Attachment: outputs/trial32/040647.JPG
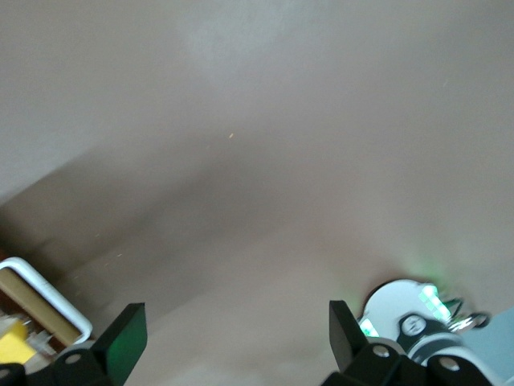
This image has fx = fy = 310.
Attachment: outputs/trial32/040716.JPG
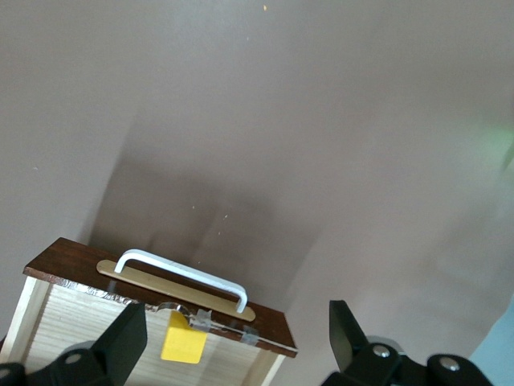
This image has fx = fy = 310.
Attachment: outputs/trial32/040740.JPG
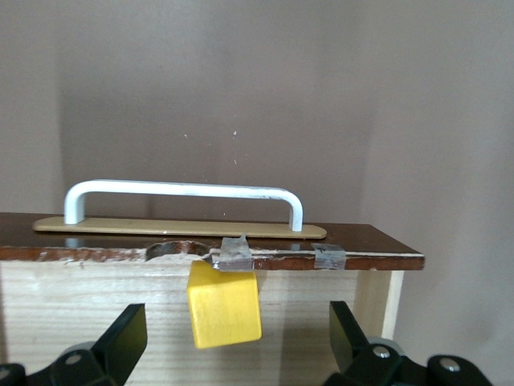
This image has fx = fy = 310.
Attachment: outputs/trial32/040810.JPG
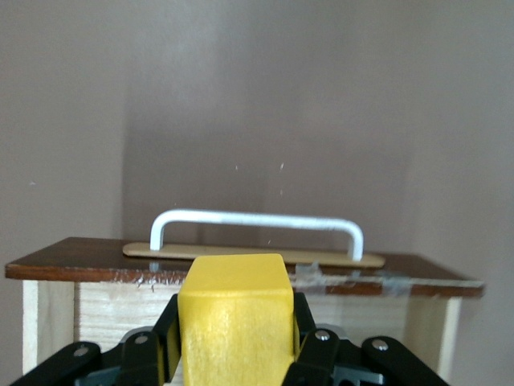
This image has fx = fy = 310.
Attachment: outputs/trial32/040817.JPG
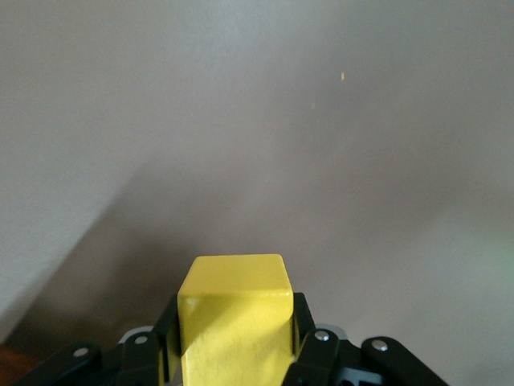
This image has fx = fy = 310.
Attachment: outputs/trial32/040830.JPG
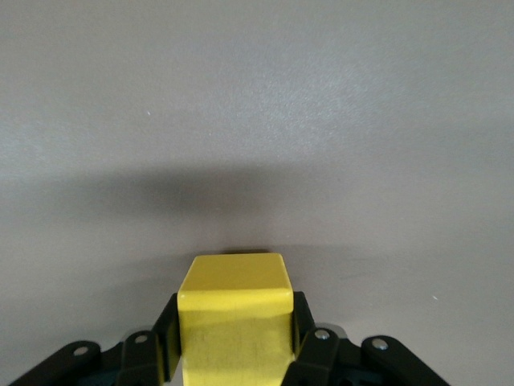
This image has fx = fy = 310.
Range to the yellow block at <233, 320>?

5.2 inches

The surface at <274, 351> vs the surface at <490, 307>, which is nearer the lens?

The surface at <274, 351>

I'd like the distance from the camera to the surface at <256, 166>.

7.2 inches

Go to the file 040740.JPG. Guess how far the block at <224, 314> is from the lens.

8.6 inches

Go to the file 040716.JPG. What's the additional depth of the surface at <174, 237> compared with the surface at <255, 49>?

3.1 inches

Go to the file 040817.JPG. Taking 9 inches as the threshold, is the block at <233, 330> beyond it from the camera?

No

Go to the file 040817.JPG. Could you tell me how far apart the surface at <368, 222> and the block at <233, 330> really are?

11.7 inches

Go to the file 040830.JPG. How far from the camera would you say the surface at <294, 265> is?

7.5 inches

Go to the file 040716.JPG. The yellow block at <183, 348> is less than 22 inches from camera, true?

Yes

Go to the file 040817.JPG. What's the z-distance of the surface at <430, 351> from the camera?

18.2 inches

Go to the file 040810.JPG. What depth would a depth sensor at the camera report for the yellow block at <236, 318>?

5.3 inches

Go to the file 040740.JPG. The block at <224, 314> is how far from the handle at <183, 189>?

3.6 inches

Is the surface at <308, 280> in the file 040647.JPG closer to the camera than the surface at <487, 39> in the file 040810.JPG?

No

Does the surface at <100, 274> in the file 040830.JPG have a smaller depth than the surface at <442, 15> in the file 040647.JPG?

Yes

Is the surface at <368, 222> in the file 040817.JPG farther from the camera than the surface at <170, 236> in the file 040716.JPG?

No

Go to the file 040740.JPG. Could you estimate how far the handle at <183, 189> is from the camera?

8.5 inches

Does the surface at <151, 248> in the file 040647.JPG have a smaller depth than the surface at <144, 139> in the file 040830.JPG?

No

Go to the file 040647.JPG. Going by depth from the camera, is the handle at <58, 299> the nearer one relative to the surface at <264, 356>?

Yes

